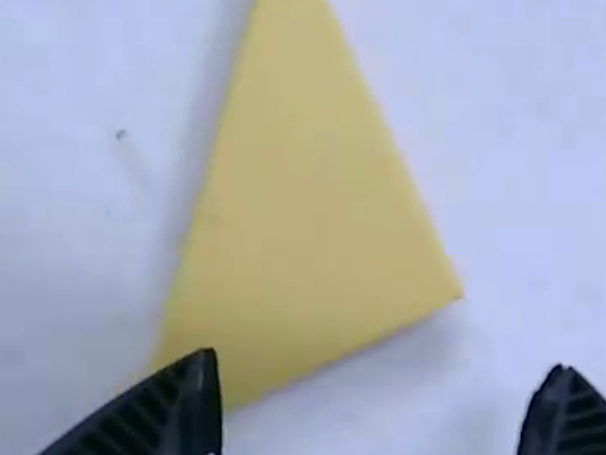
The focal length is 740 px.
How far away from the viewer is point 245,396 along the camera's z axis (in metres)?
0.140

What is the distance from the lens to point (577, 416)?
0.354ft

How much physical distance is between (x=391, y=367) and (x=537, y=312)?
0.029 m

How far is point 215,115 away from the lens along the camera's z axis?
13.0 cm

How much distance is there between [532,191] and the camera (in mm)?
135

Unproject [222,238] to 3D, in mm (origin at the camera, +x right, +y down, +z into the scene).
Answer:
(-15, 2, 134)

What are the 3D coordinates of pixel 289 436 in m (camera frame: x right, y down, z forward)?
(-0.003, 0.041, 0.142)

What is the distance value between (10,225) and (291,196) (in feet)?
0.166

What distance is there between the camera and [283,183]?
133 millimetres

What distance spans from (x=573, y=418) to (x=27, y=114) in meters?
0.101

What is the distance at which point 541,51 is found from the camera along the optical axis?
130mm

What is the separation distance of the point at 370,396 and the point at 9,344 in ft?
0.227

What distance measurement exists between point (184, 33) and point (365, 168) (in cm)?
3.8

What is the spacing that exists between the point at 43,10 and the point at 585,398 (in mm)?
106

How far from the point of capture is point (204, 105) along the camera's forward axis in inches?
5.10

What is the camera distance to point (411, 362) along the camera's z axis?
0.141m

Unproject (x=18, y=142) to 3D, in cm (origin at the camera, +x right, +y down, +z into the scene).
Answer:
(-4.9, -1.5, 12.9)

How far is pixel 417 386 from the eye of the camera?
0.142 m
